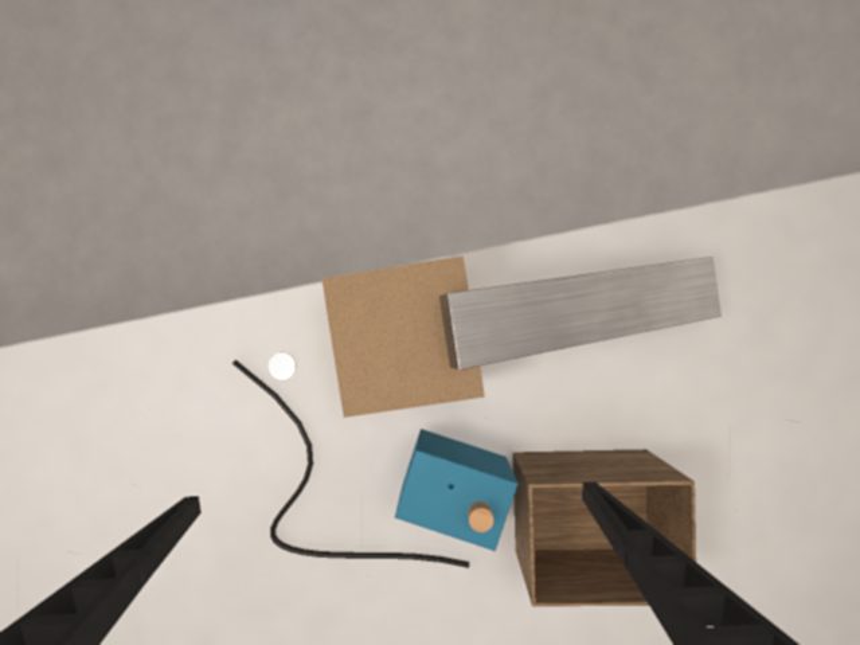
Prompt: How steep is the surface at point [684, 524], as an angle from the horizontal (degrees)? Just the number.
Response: 90

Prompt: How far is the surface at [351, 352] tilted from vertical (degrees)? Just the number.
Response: 90

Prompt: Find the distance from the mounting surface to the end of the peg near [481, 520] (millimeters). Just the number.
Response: 11

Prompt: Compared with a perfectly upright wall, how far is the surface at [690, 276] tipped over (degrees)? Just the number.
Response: 70

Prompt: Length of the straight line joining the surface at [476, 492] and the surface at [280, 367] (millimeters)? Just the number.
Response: 192

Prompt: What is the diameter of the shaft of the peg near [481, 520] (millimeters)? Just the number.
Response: 17

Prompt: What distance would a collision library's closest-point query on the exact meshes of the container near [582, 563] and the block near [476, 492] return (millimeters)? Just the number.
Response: 5

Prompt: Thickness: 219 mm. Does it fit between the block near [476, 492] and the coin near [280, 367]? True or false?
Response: false

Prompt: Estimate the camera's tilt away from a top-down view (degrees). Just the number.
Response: 2

